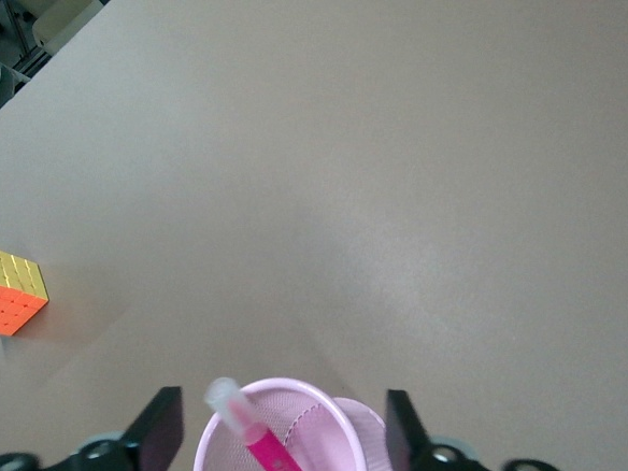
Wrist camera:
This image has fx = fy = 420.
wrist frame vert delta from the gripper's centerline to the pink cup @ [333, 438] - 65 millimetres down
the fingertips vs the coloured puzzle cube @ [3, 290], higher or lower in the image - lower
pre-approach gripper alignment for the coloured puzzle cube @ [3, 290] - 288 millimetres left, then 14 millimetres up
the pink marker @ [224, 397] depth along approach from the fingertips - 34 millimetres
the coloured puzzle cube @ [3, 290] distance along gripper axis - 239 millimetres
